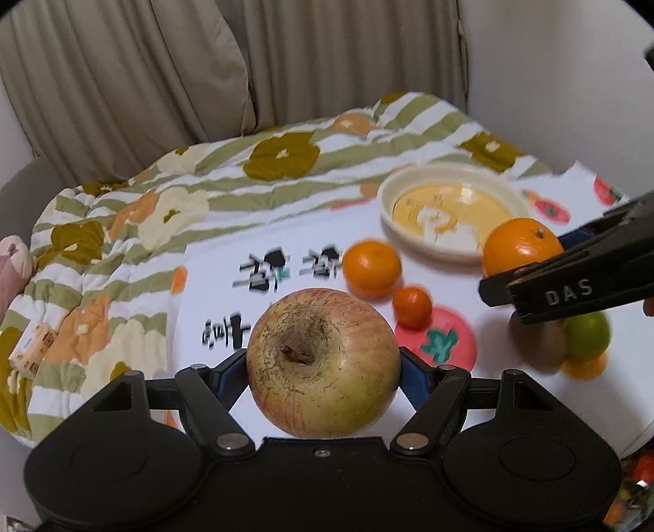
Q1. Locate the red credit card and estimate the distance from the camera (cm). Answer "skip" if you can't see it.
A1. skip

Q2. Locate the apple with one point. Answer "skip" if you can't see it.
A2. (323, 362)

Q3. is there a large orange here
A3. yes

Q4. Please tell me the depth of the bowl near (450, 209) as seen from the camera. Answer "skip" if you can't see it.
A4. 37.1 centimetres

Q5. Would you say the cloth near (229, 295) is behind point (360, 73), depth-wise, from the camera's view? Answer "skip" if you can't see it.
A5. no

